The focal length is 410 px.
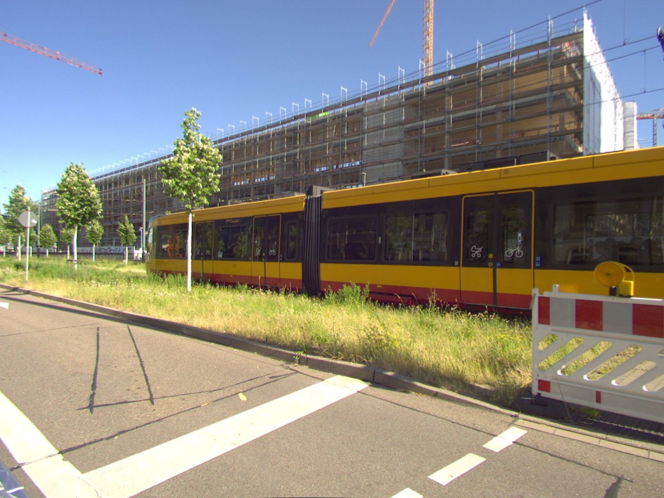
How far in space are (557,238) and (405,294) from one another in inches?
138

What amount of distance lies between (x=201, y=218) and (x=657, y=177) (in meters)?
14.7

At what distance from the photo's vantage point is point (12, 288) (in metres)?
14.1

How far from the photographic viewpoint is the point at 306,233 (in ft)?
42.4

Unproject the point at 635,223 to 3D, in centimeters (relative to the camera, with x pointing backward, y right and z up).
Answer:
(-746, 523, 42)

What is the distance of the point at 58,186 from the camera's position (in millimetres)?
19147

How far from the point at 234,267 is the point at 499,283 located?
9643mm

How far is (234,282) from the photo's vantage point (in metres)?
15.4

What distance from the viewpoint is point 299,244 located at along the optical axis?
1296 centimetres

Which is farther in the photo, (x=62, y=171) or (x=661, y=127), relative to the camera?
(x=62, y=171)

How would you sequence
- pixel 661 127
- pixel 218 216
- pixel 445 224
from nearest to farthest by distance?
pixel 661 127 → pixel 445 224 → pixel 218 216

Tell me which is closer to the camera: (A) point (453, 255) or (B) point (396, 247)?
(A) point (453, 255)

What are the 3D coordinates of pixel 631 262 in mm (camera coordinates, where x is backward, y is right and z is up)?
(-7455, 5177, -225)

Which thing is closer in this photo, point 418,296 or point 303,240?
point 418,296

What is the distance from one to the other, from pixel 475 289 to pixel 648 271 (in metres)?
2.98

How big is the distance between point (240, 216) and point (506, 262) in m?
9.51

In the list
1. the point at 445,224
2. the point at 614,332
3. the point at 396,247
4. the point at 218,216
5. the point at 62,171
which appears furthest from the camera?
the point at 62,171

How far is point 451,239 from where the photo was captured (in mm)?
10141

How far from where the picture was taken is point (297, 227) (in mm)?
13224

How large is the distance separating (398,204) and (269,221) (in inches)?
197

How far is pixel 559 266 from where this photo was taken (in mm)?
8169

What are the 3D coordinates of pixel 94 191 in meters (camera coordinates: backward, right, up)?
(-19.64, -11.59, 2.73)

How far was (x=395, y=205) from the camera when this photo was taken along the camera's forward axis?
10656 mm
